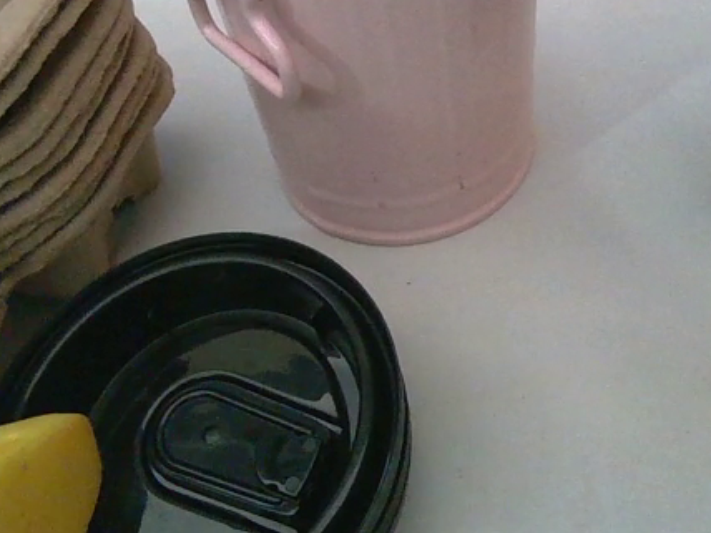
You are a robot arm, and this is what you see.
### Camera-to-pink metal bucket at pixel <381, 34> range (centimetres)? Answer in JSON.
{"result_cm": 14.6}

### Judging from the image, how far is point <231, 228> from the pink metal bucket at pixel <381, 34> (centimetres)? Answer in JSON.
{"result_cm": 10.0}

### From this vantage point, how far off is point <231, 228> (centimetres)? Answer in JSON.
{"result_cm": 22.5}

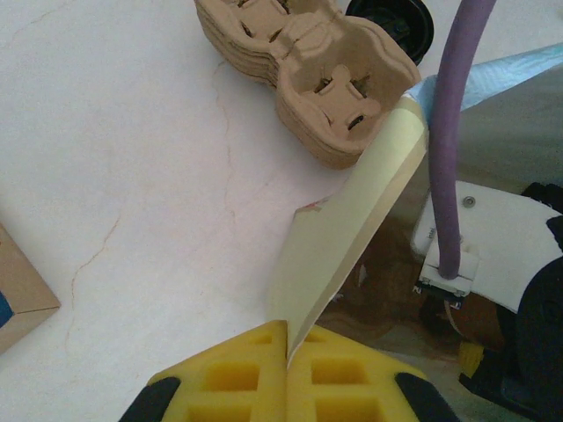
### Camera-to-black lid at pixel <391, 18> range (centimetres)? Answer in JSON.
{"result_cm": 35.5}

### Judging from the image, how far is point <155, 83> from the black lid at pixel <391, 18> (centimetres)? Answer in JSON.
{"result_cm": 25.4}

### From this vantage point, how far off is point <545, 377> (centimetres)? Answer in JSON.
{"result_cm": 9.2}

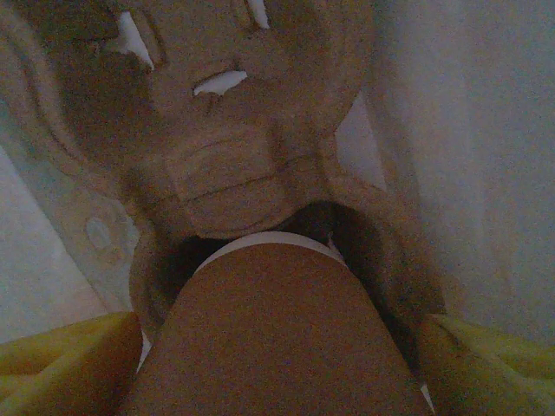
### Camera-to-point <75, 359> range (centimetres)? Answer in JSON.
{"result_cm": 6.3}

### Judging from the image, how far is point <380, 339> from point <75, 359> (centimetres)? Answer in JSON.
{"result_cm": 6.1}

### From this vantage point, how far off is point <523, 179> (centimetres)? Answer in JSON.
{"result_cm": 14.8}

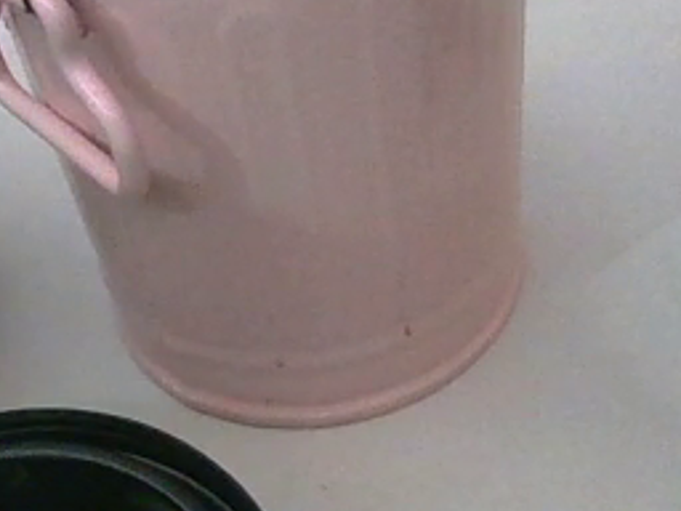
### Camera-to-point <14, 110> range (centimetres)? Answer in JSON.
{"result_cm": 17.3}

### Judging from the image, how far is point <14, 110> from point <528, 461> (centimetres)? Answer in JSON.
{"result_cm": 11.0}

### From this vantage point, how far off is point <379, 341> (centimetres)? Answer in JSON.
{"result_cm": 19.4}

